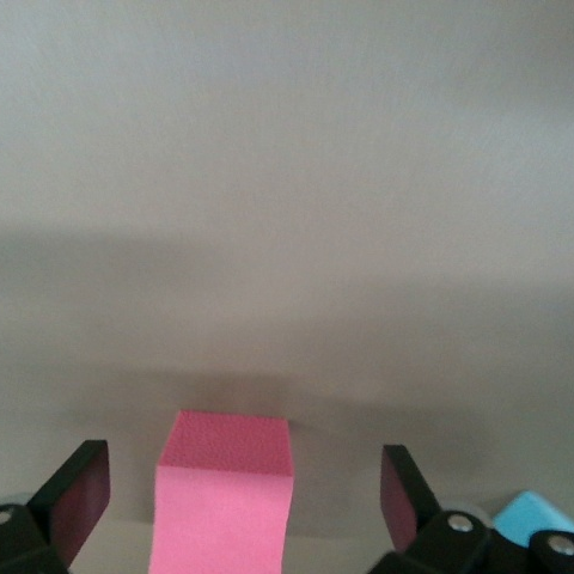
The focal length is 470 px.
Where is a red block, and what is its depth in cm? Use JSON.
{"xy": [221, 490], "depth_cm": 15.3}
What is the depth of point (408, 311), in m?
0.18
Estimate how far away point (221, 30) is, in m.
0.15
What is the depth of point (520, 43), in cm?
15.1
